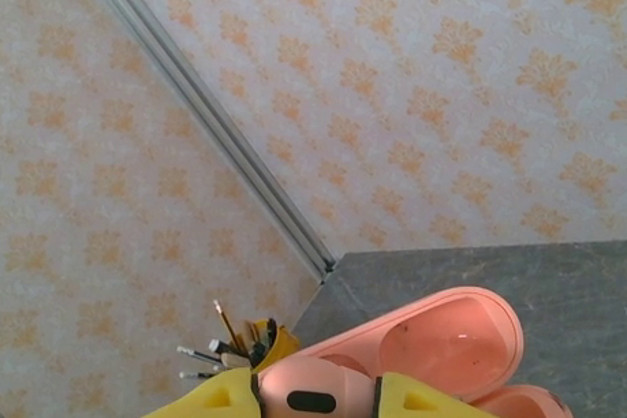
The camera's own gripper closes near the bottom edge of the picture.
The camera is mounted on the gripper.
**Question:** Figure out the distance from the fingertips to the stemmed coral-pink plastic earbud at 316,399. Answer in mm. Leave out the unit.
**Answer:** 13

